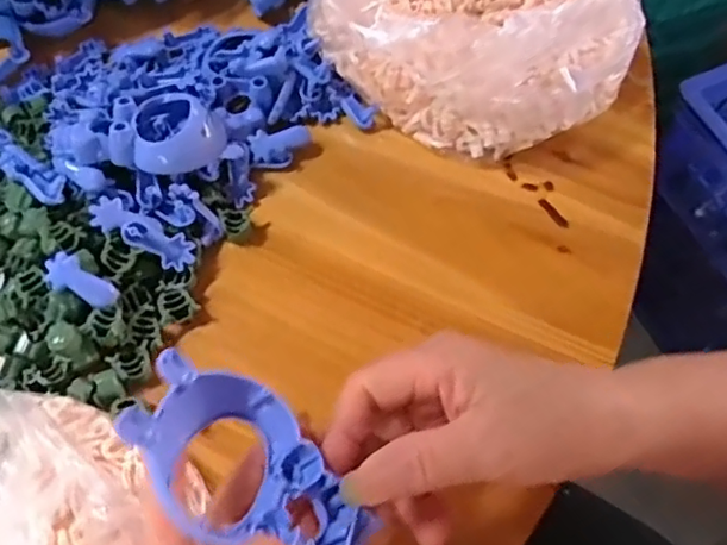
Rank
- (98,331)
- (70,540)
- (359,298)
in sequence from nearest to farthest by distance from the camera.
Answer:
(70,540) < (98,331) < (359,298)

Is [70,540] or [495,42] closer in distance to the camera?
[70,540]

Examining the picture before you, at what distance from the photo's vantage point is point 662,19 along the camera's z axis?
1141 mm

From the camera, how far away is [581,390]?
26.5 centimetres

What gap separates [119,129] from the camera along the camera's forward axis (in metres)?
0.363

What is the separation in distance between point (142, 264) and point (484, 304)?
0.188m

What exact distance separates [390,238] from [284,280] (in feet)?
0.216

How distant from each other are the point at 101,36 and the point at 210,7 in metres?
0.082

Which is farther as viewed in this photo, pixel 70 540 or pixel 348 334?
pixel 348 334

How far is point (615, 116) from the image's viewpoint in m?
0.431

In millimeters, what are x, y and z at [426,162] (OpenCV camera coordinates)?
(38, -69, 414)

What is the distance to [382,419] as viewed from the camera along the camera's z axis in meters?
0.291

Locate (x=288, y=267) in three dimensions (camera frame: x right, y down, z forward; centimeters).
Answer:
(-4.4, -0.4, 38.7)

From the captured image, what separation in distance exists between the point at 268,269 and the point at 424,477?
168mm

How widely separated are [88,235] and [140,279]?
0.122 feet

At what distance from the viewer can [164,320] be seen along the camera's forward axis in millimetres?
359

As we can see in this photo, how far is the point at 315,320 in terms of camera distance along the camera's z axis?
0.373m

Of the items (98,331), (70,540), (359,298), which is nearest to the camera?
(70,540)

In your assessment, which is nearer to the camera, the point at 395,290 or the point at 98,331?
the point at 98,331

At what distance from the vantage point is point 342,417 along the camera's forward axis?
0.904 ft

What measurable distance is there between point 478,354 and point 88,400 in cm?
19.1

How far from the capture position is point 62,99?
416mm

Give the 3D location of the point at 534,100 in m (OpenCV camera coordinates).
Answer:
(0.098, -0.101, 0.391)
